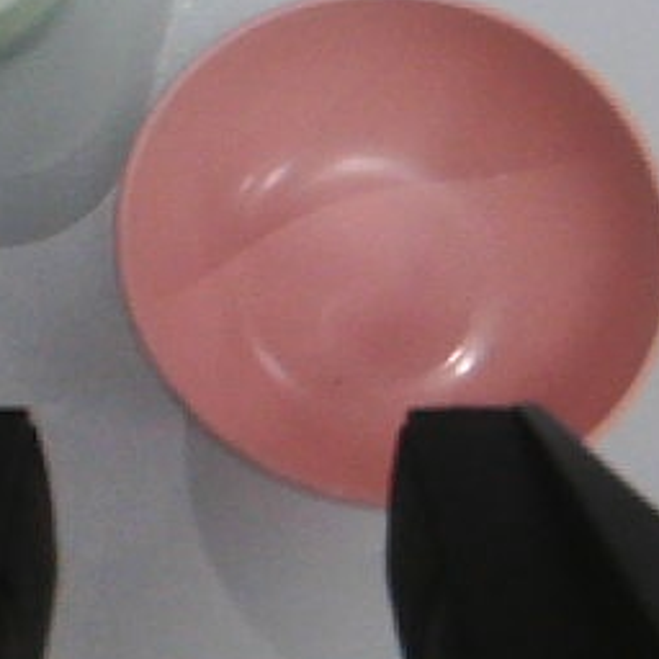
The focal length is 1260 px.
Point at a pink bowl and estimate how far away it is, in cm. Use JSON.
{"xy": [389, 207], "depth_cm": 35.6}
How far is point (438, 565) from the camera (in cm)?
9.3
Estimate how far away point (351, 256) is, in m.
0.353
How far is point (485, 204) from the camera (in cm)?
35.2
